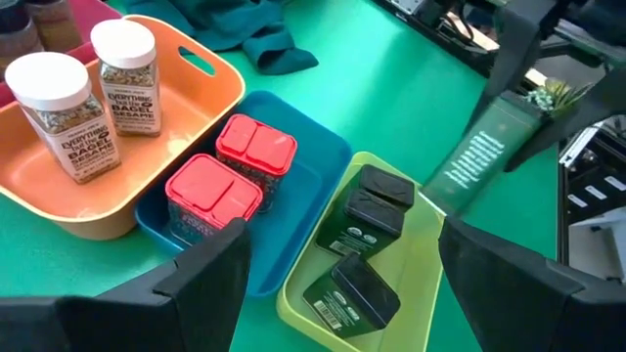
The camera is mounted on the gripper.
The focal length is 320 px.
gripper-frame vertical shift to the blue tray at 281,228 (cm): 11.2 down
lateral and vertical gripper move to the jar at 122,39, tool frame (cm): 16.7 left, 7.5 up
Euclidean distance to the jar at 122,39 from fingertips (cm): 25.7
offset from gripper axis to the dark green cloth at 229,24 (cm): 13.3 left, 10.8 up
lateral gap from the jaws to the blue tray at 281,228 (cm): 4.9 left
